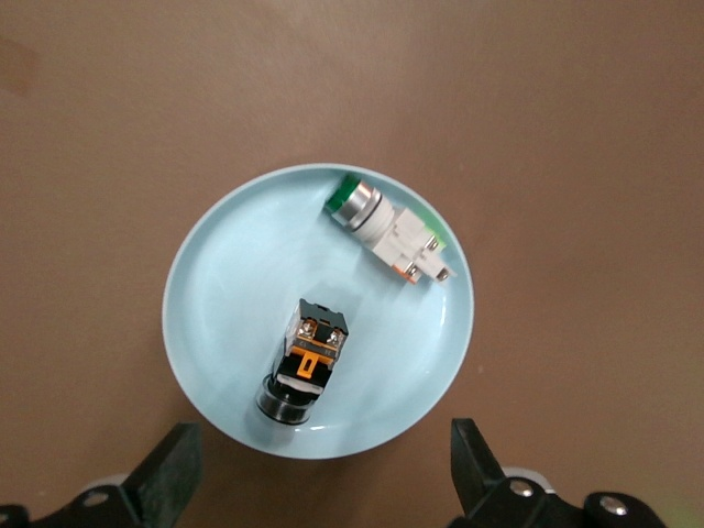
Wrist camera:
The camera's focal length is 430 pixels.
Q: Work out how far the blue plate is from the camera's viewpoint. In meters, please. Answer in JSON.
A: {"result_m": 0.254}
Q: Looking at the picture, what's the actual width of the blue plate? In meters, please. Answer in JSON.
A: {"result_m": 0.185}
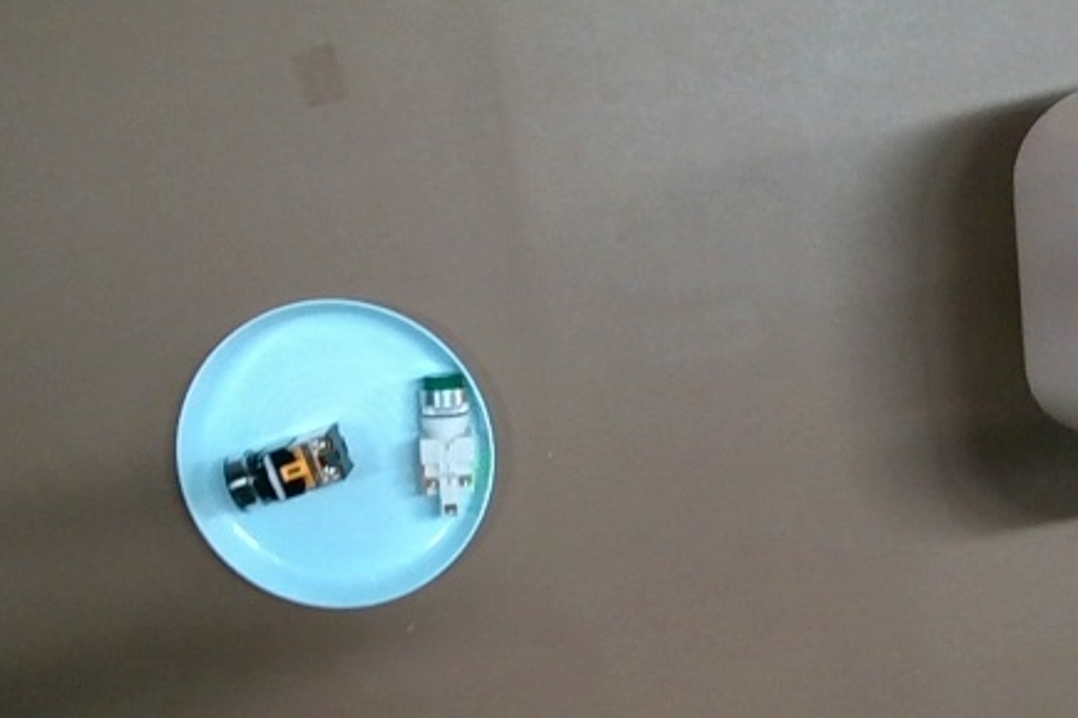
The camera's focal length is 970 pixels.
Q: Work out how far the blue plate is from the camera's viewpoint. In meters, please. Answer in JSON.
A: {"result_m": 0.589}
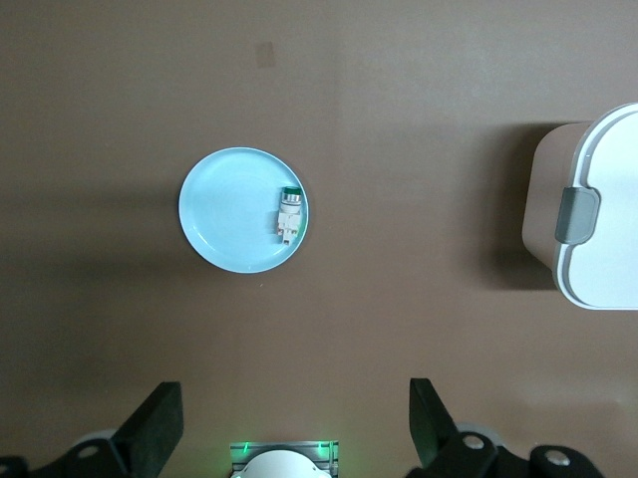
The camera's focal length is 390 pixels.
Q: Work out how far the blue plate is from the camera's viewpoint. In meters, please. Answer in JSON.
A: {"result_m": 0.559}
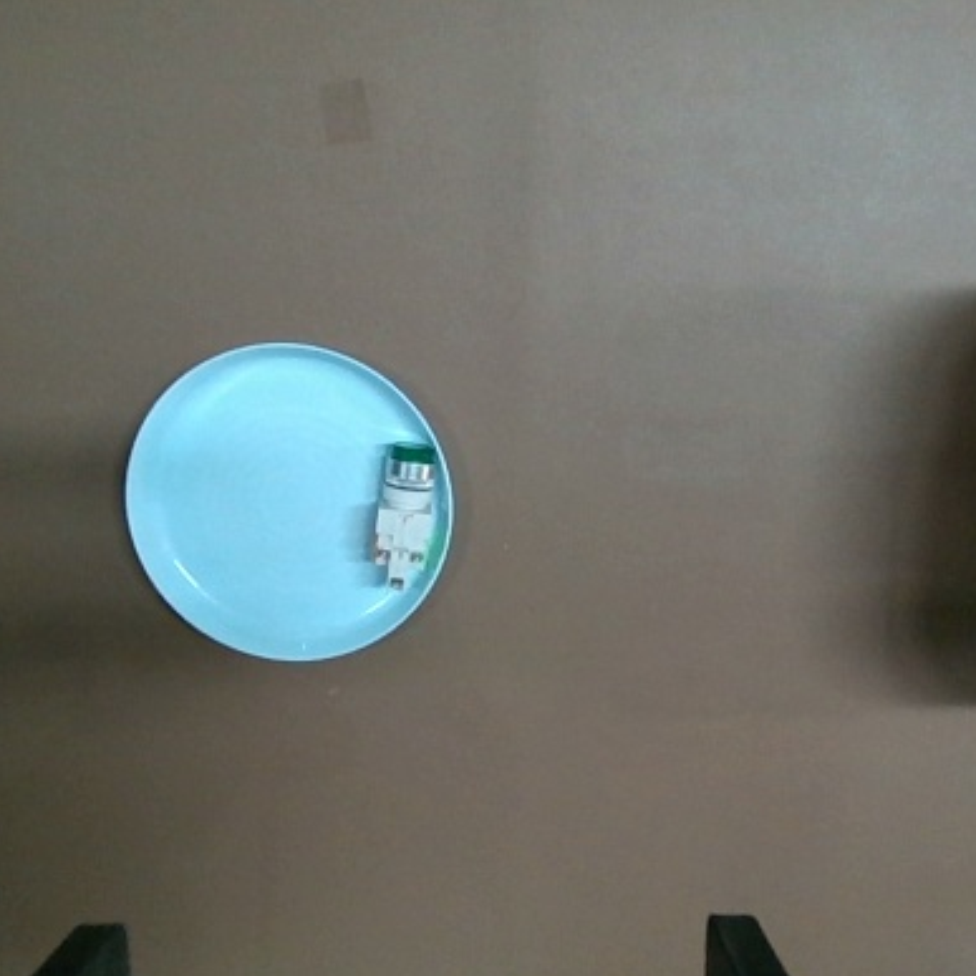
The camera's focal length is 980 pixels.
Q: Work out how far the blue plate is from the camera's viewpoint. In meters, please. Answer in JSON.
A: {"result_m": 0.561}
